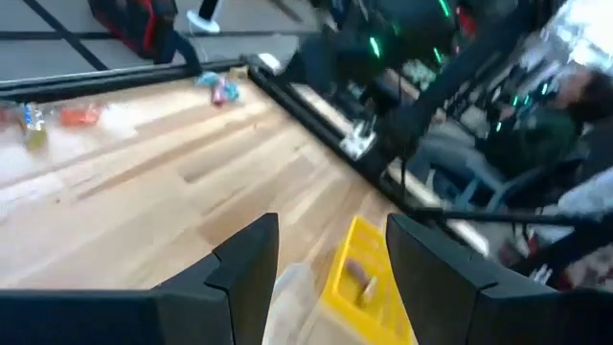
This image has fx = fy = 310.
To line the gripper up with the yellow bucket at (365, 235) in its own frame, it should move 7 cm right and 19 cm down.
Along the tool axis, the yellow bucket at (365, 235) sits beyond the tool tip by 31 cm.
